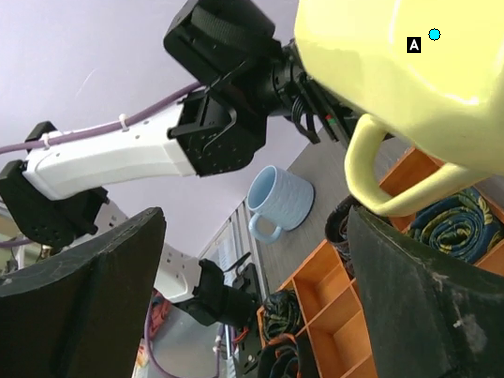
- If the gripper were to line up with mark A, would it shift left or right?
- The lateral correction needed for mark A is to the right.
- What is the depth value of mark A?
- The camera is separated from mark A by 8.2 cm.
